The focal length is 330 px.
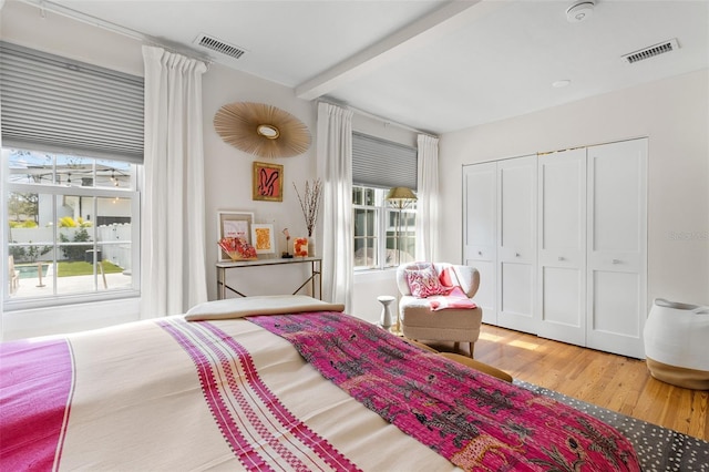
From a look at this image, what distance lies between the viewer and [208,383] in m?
1.05

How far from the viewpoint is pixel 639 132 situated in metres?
3.13

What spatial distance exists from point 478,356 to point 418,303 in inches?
30.9

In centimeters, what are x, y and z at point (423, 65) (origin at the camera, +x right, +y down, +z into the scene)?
(58, -142, 277)

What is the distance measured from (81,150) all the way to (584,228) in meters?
4.42

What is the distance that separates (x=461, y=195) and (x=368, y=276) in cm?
172

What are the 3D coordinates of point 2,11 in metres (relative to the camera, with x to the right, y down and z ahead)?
(-2.05, -1.30, 1.93)

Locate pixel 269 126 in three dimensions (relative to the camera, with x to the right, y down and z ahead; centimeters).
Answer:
(-77, -99, 301)

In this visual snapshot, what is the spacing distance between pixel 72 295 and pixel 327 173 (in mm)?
2274

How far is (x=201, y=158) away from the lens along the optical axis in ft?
8.38

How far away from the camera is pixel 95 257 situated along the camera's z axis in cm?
237

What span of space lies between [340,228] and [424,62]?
5.65ft

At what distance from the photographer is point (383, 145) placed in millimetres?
4141

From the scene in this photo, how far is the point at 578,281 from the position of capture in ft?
11.6

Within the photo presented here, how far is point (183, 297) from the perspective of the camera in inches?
99.3

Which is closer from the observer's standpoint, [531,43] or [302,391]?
[302,391]

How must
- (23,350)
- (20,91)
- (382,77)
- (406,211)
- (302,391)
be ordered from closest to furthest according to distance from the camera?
(302,391) < (23,350) < (20,91) < (382,77) < (406,211)

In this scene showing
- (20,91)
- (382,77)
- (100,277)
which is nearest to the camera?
(20,91)

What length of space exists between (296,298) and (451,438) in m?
1.32

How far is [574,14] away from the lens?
2049 mm

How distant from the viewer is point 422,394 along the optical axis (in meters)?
1.00

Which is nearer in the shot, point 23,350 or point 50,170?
point 23,350

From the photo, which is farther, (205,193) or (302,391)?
(205,193)
